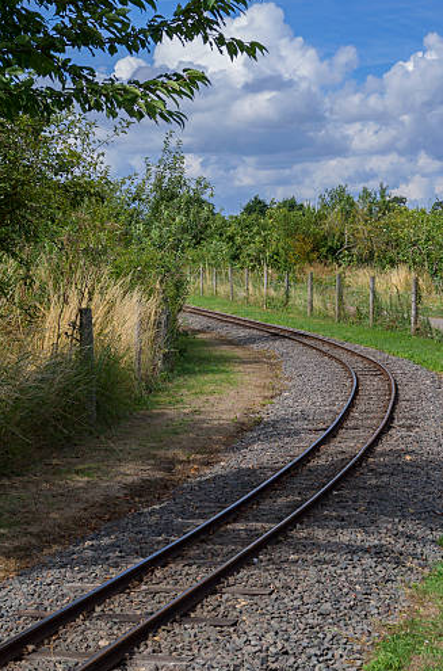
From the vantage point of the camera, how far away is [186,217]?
870 inches

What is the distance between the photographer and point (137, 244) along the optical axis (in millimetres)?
19485

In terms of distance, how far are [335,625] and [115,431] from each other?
751 centimetres

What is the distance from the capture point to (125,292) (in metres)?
17.3

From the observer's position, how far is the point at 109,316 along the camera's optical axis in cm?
1437

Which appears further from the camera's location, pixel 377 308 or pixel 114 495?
pixel 377 308

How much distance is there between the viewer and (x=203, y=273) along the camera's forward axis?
154ft

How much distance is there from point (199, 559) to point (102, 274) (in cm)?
904

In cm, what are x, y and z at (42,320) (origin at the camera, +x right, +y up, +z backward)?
(-281, 23, -1264)

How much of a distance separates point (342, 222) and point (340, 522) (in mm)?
40954

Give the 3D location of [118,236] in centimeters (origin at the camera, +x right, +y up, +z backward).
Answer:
(-235, 225, -1836)

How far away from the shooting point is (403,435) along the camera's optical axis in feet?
39.4

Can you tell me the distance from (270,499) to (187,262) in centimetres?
1274

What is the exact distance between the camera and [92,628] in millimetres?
5617

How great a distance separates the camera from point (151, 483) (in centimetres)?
994

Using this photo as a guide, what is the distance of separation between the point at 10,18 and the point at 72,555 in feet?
15.7

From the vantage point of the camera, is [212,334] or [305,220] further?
[305,220]

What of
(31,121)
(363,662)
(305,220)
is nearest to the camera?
(363,662)

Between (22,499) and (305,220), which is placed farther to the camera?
(305,220)

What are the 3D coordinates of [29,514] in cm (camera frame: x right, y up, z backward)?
(-205, -191, -849)

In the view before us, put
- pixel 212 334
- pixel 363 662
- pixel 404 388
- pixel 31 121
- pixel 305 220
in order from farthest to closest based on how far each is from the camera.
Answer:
pixel 305 220
pixel 212 334
pixel 404 388
pixel 31 121
pixel 363 662

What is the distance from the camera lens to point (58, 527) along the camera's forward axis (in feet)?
26.6

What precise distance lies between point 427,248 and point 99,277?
25192 millimetres
